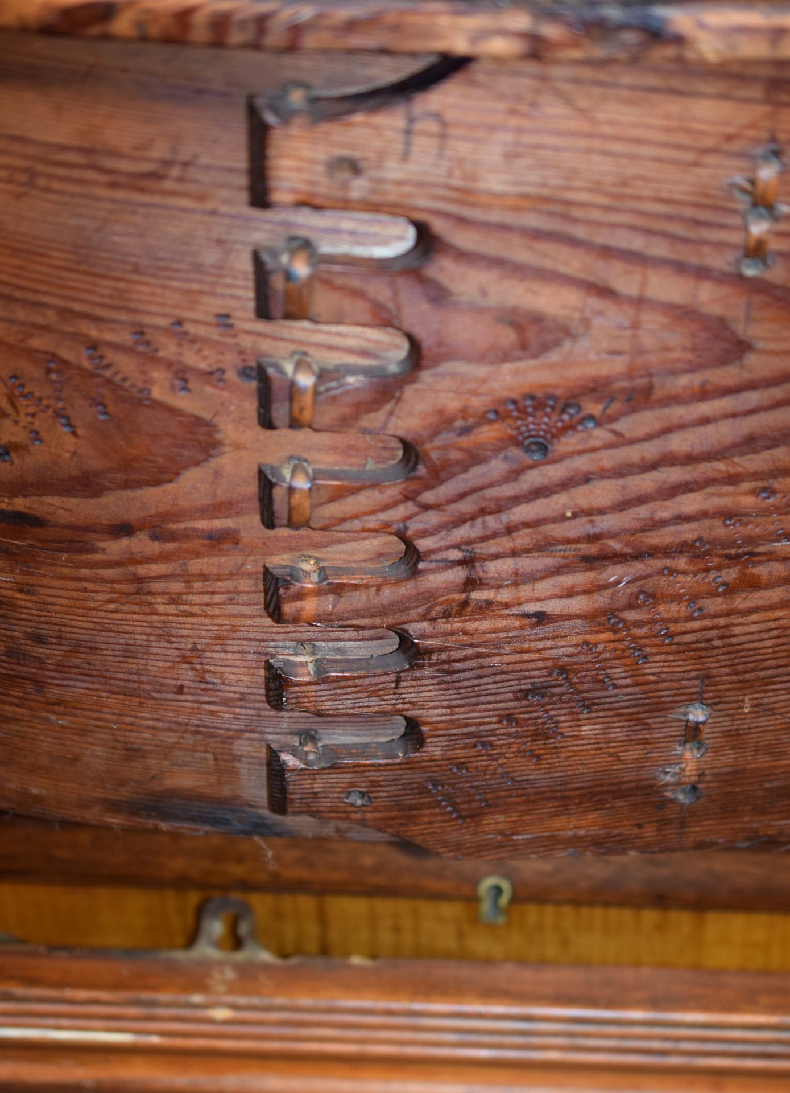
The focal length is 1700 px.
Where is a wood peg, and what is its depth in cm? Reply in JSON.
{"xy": [297, 276], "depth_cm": 75.6}
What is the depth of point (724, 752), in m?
0.91
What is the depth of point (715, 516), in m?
0.82
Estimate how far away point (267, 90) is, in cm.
72.5
